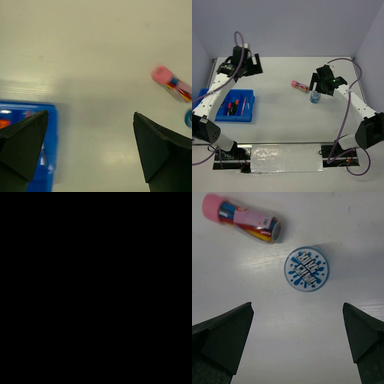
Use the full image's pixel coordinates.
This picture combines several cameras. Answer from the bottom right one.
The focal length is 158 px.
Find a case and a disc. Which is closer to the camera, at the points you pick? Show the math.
Case: pixel (242, 218), depth ~ 23.6 cm
Disc: pixel (306, 269), depth ~ 21.4 cm
Compare the depths: 21.4 < 23.6
Closer to the camera: disc
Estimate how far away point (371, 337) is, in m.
0.087
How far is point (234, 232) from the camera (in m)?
0.285
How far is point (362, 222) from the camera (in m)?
0.255
